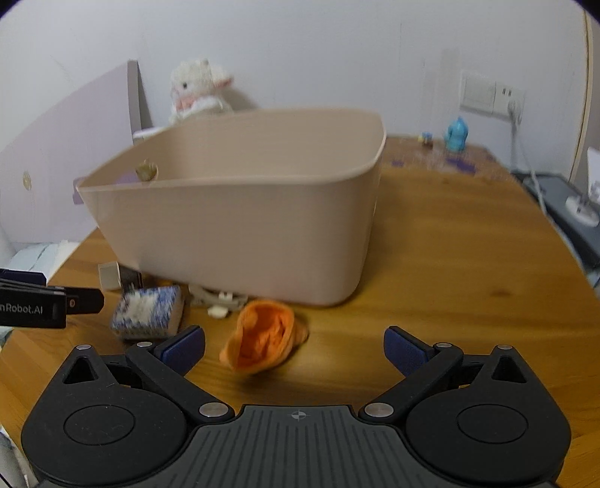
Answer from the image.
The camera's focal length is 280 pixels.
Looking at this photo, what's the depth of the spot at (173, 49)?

Around 19 in

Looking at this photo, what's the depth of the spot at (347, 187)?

Around 6 in

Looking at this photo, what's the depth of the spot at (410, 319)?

Around 8 in

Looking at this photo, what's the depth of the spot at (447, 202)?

Around 13 in

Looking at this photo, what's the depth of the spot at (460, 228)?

Around 11 in

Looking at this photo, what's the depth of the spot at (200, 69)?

Around 18 in

